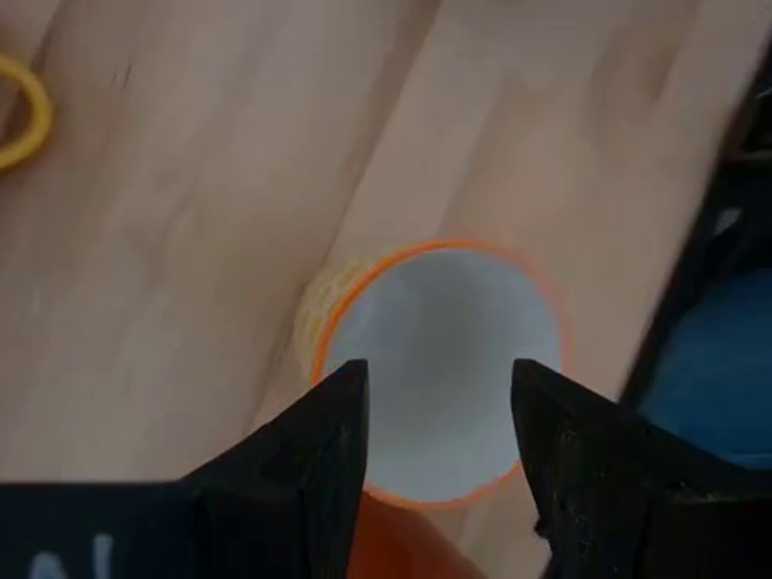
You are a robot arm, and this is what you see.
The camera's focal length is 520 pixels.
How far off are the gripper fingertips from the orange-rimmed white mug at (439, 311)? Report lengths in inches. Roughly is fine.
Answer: 2 inches
